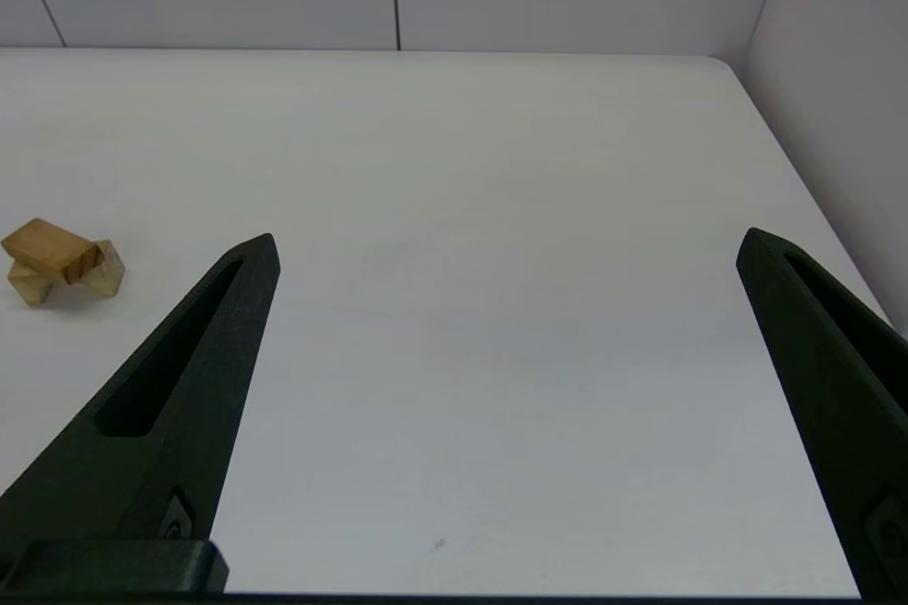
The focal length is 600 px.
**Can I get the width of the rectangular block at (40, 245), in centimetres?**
I'd estimate 3.2 centimetres.

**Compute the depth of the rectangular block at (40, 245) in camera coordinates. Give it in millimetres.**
It's about 379 millimetres away.

